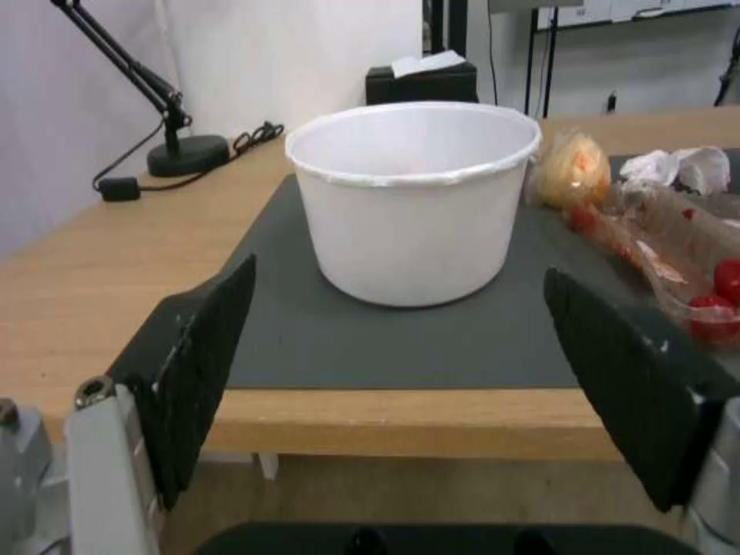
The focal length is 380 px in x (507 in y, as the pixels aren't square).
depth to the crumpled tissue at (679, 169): 44 centimeters
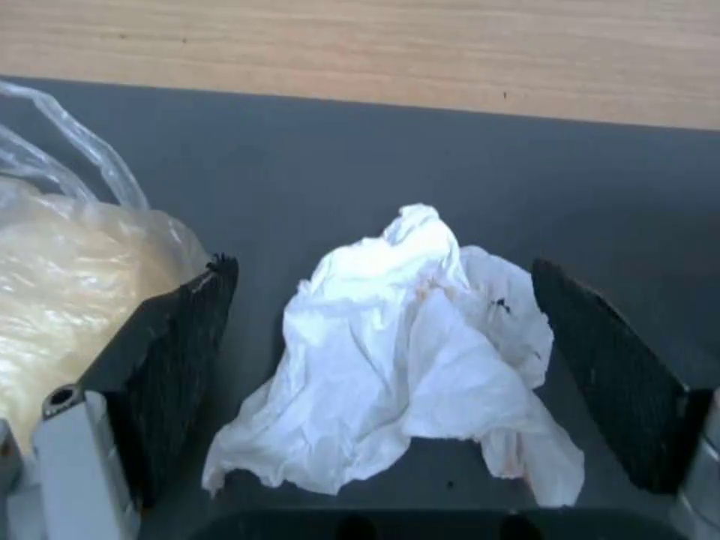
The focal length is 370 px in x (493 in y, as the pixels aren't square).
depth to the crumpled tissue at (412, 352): 12 centimeters
